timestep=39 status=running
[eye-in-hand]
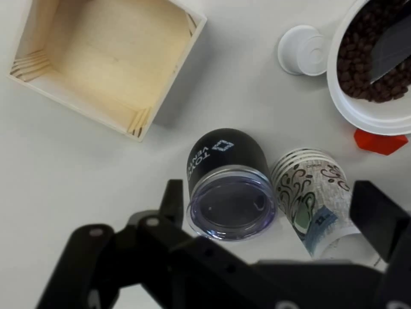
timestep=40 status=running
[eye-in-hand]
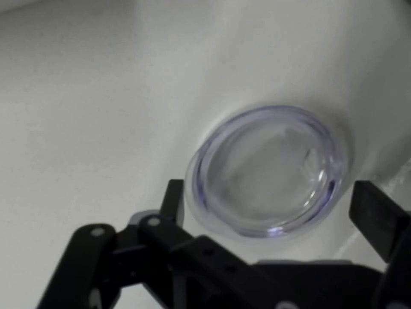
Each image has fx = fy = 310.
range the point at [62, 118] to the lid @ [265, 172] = 11.0 centimeters
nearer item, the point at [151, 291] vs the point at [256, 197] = the point at [151, 291]
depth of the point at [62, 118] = 15.9 centimeters
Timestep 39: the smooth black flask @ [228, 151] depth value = 29.7 centimeters
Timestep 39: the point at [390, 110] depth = 33.7 centimeters
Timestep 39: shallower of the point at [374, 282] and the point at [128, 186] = the point at [374, 282]
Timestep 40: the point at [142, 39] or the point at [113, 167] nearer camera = the point at [142, 39]
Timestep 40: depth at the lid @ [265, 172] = 17.5 centimeters
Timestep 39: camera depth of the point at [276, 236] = 45.3 centimeters
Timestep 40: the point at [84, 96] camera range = 15.4 centimeters
